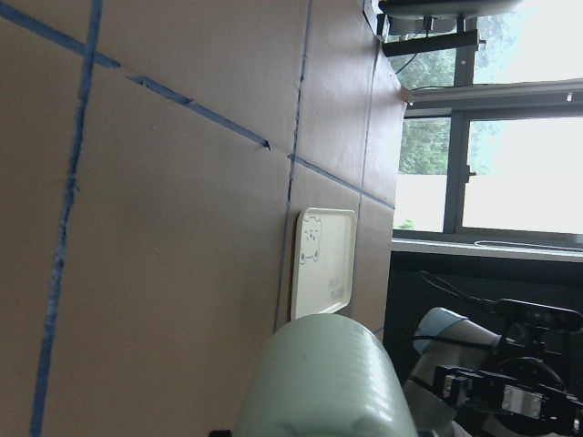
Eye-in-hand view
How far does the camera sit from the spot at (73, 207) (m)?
0.348
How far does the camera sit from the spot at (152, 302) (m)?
0.436
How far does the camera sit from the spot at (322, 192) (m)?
0.837
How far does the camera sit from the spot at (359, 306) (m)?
1.120
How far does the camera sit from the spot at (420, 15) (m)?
1.019
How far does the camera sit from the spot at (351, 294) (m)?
1.046
